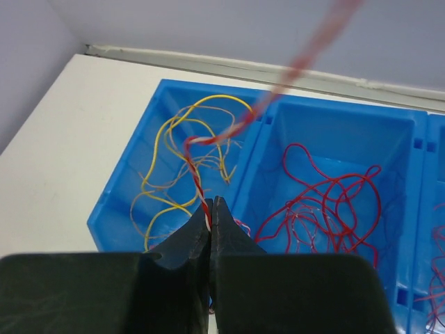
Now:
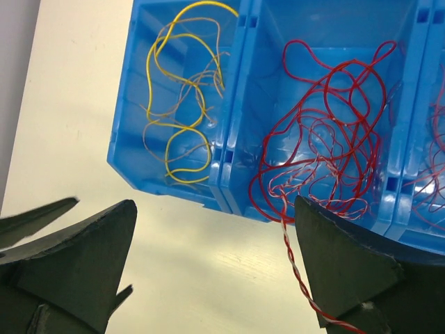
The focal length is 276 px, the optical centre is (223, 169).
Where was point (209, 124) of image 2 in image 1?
hidden
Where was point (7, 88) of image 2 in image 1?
out of view
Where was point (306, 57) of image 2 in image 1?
[304, 162]
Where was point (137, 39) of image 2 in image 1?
[153, 113]
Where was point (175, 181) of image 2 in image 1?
hidden
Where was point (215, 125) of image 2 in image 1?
hidden
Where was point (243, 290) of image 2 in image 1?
out of view
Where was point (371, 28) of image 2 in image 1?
[367, 147]
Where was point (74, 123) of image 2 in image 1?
[53, 180]
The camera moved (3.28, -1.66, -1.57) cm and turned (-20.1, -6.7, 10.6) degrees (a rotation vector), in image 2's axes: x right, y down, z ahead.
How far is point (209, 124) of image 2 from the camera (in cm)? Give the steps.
In image 1: hidden, so can't triangulate
Depth ≈ 39.8 cm
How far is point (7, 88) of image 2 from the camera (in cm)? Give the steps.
In image 1: out of view, so can't triangulate
Depth ≈ 55.8 cm
